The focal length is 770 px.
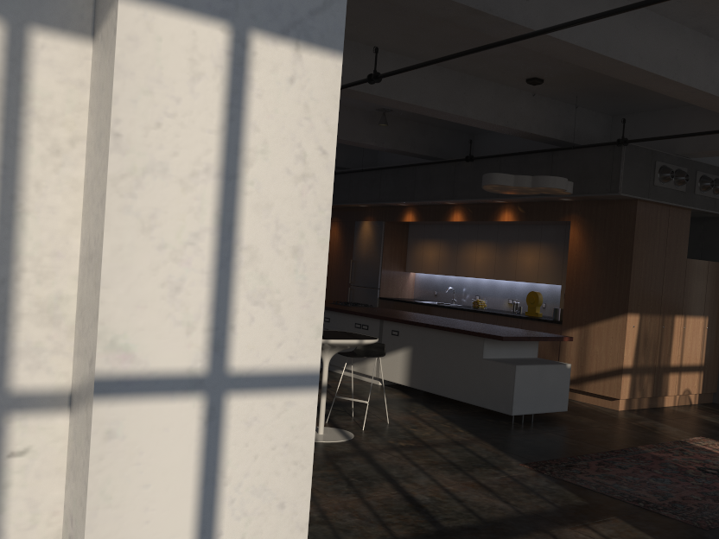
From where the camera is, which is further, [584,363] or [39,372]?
[584,363]

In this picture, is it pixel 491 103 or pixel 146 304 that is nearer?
pixel 146 304

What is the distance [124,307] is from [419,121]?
37.3 feet

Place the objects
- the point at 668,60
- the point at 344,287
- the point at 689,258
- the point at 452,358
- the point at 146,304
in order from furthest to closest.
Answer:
1. the point at 344,287
2. the point at 689,258
3. the point at 452,358
4. the point at 668,60
5. the point at 146,304

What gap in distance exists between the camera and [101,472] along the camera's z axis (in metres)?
1.24

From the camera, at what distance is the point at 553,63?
827 centimetres

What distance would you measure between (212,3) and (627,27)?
5.76 metres

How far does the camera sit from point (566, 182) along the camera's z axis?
863 cm

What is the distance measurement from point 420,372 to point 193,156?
846 centimetres

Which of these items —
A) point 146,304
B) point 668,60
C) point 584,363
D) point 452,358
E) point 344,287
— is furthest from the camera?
point 344,287

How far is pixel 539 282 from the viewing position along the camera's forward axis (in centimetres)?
1151

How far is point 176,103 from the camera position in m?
1.28

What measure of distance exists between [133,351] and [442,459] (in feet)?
18.3

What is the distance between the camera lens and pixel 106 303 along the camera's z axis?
4.03ft

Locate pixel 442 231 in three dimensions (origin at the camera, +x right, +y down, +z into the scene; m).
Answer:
(1.47, -0.67, 13.56)

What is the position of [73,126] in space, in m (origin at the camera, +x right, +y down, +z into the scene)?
(-0.47, -0.24, 1.32)

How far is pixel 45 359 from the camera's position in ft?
4.31

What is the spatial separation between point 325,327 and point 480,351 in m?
3.46

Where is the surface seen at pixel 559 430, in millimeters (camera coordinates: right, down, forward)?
(2154, 1737, 8054)

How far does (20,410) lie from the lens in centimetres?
130

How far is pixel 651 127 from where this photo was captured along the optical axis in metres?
10.0

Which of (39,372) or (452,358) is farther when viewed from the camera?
(452,358)

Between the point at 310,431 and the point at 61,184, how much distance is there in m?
0.61
